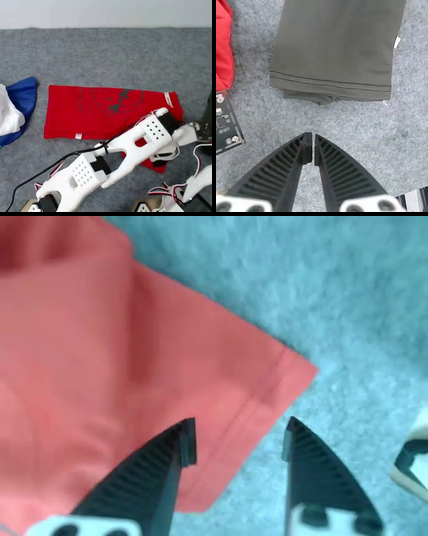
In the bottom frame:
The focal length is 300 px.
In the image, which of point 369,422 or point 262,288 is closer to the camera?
point 262,288

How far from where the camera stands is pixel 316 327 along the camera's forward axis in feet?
0.417

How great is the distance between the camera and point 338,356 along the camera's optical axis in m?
0.133

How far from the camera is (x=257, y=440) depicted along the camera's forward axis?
0.151 meters

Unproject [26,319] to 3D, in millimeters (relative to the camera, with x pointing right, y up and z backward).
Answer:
(-63, 19, -102)

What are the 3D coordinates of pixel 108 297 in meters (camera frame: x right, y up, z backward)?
(-0.036, 0.027, -0.104)

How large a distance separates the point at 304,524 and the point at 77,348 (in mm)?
92

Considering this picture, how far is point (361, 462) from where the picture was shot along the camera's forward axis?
15.9cm

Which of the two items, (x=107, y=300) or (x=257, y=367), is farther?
(x=257, y=367)

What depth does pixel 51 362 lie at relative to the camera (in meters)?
0.112

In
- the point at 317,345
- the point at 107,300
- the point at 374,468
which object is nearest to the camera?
the point at 107,300

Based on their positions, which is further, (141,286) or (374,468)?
(374,468)

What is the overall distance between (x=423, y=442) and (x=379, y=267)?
96 millimetres

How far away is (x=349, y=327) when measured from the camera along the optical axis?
12.7 centimetres

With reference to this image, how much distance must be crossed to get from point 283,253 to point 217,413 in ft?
0.247

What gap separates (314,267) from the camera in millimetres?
116

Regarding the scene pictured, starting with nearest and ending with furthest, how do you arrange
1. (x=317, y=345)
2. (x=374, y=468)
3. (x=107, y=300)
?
(x=107, y=300) < (x=317, y=345) < (x=374, y=468)

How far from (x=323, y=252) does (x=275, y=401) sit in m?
0.064

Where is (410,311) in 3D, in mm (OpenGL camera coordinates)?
(81, 27, -124)

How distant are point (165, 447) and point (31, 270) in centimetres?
7.3

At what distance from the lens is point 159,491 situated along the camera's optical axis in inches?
3.54

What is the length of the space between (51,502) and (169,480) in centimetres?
8.7

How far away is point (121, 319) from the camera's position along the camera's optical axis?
0.361ft
